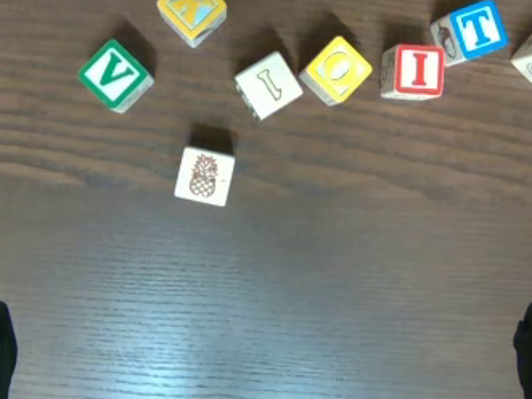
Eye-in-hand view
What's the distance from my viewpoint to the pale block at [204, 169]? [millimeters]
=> 304 millimeters or so.
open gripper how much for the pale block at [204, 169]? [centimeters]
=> I'd say 3.1 centimeters.
